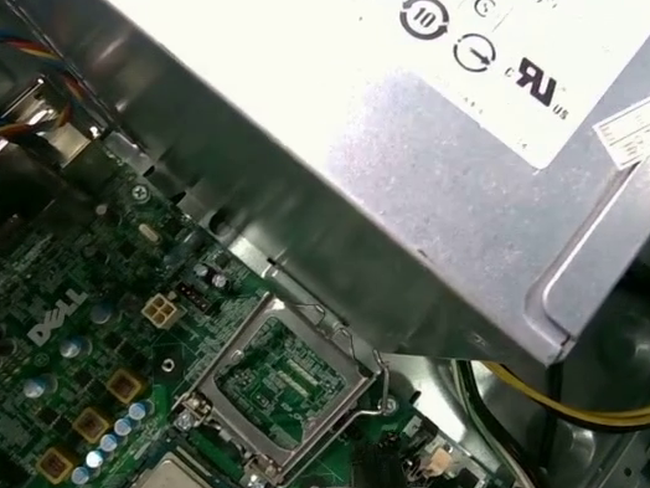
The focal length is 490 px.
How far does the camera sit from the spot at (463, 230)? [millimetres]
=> ~61 millimetres
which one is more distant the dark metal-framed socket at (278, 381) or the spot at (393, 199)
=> the dark metal-framed socket at (278, 381)
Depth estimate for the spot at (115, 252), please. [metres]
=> ~0.202 metres
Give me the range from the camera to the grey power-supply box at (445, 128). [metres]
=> ~0.064 metres
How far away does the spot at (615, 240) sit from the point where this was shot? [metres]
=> ~0.061 metres
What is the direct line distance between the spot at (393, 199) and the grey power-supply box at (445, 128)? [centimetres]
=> ~1.2 centimetres
